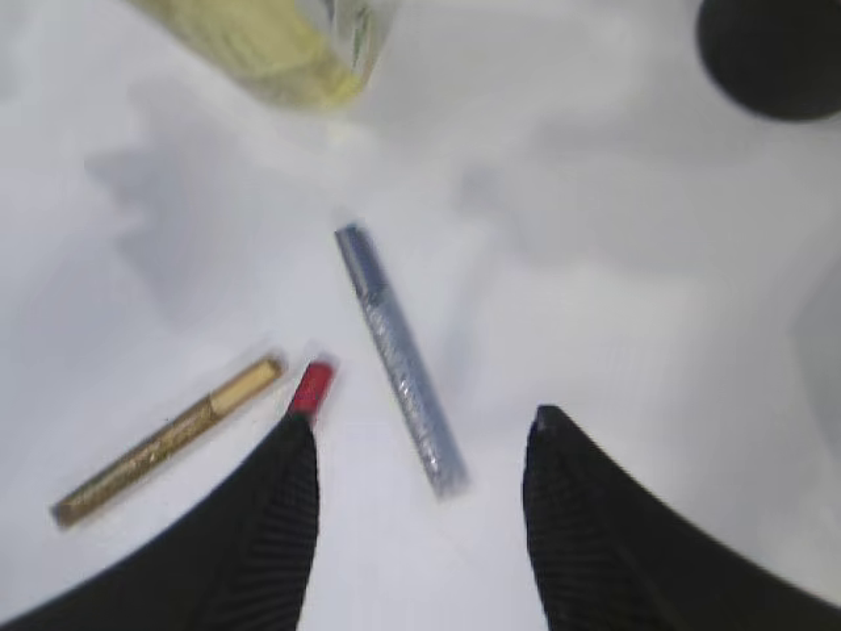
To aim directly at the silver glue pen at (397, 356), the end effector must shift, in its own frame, down.
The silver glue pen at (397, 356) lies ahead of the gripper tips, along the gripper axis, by 147 mm.
